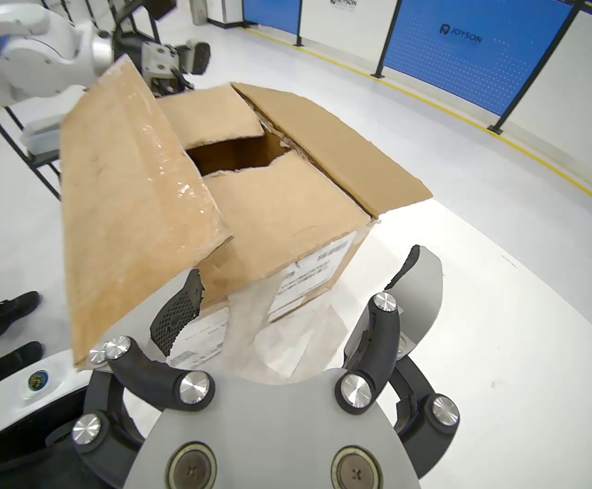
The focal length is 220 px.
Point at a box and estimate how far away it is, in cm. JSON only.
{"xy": [274, 187], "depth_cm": 21.5}
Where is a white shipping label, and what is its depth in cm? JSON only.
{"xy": [313, 270], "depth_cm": 21.1}
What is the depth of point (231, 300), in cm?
16.3
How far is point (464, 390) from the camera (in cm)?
25.3
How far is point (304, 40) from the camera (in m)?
3.073
